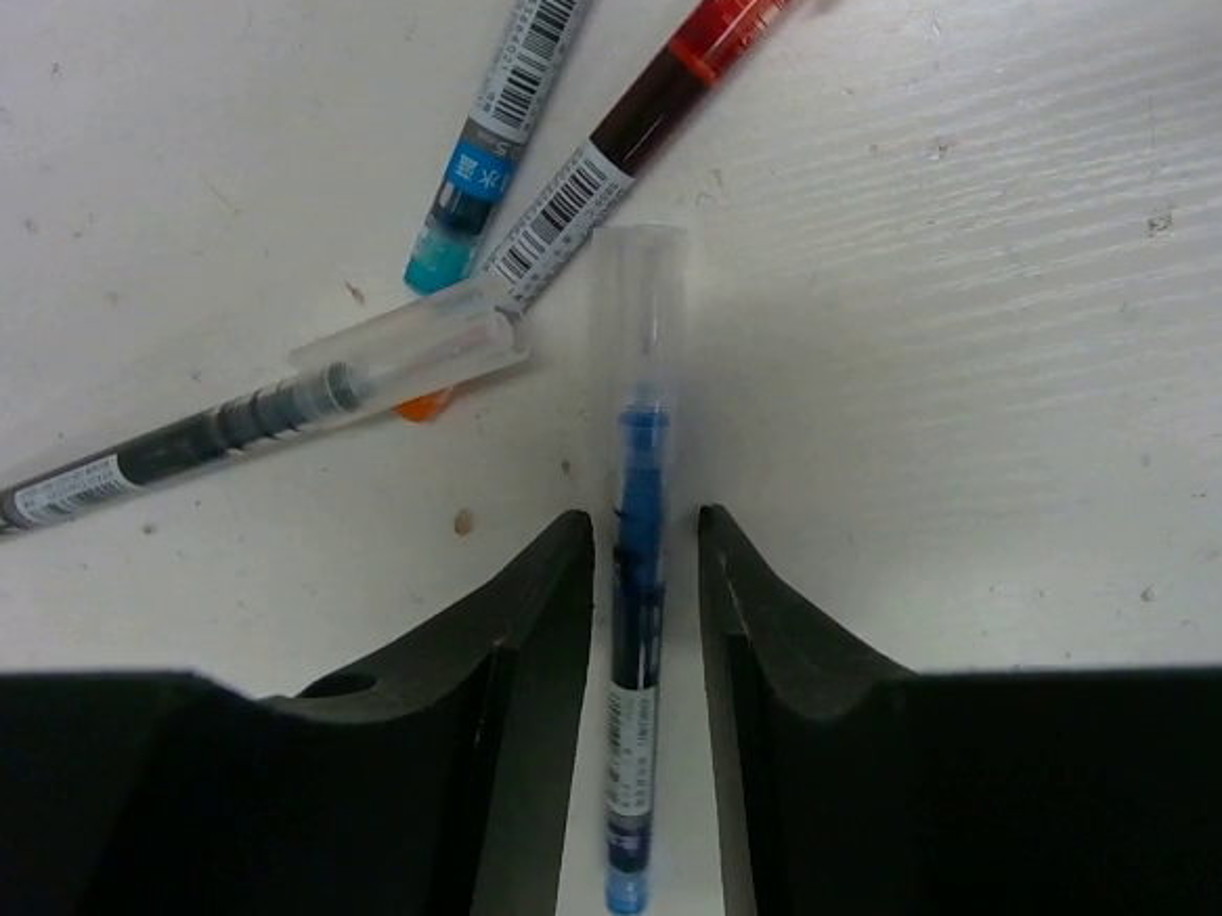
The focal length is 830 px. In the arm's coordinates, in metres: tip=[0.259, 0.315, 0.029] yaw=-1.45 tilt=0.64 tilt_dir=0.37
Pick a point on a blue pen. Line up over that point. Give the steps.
Blue pen: at (636, 541)
Where the gripper would land: (645, 526)
Error right in the image ~ -0.001 m
Error up in the image ~ -0.002 m
Image right, in the arm's axes = (cos(yaw), sin(yaw)) = (cos(-1.45), sin(-1.45)) = (0.121, -0.993)
Image up, in the arm's axes = (-sin(yaw), cos(yaw)) = (0.993, 0.121)
Move = error right * image right + error up * image up = -0.001 * (0.121, -0.993) + (-0.002) * (0.993, 0.121) = (-0.002, 0.001) m
New position = tip + move = (0.259, 0.315) + (-0.002, 0.001) = (0.257, 0.316) m
Distance to move = sqrt((-0.002)**2 + 0.001**2) = 0.002 m
Lined up before the move (within 0.02 m)? 0.002 < 0.02, so yes
